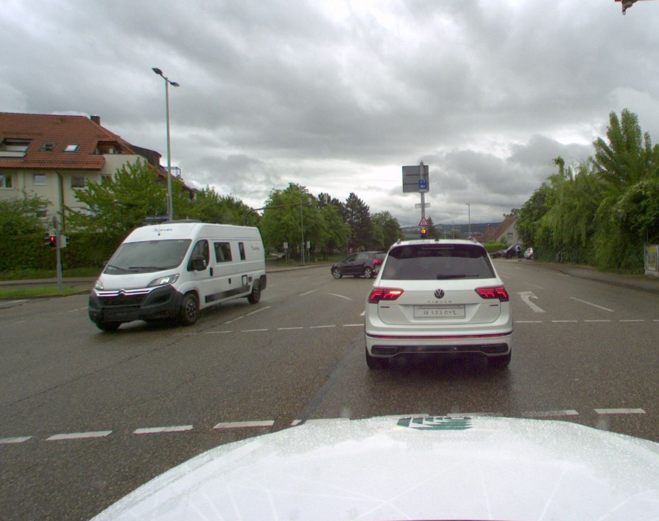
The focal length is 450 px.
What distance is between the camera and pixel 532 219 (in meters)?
42.5

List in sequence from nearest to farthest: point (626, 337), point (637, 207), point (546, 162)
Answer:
point (626, 337)
point (637, 207)
point (546, 162)

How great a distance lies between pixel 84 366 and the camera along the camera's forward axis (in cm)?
763

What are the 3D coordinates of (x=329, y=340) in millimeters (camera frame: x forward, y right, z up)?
(7817, 89, -1319)

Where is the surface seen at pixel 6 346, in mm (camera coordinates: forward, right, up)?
(10791, -6203, -1663)

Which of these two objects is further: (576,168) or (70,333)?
(576,168)

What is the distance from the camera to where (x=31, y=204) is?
3900 centimetres

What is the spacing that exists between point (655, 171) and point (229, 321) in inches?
749

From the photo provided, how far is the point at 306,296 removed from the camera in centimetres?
1623

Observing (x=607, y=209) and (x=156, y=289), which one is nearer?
(x=156, y=289)

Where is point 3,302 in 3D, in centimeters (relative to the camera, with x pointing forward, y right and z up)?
(2389, -1386, -179)

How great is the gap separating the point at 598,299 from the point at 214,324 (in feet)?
32.6

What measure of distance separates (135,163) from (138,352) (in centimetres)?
3384

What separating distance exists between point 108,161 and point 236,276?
115 feet

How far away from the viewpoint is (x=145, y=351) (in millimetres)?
8260

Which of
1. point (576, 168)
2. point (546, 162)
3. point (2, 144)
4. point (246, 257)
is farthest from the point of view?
point (2, 144)

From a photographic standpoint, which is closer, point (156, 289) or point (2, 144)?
point (156, 289)

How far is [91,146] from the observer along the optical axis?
149 ft

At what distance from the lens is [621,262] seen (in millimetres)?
20701

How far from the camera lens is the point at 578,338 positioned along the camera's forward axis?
681 cm

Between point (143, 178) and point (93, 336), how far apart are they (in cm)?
3002

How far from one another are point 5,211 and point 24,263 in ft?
14.7

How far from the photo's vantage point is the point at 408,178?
111ft
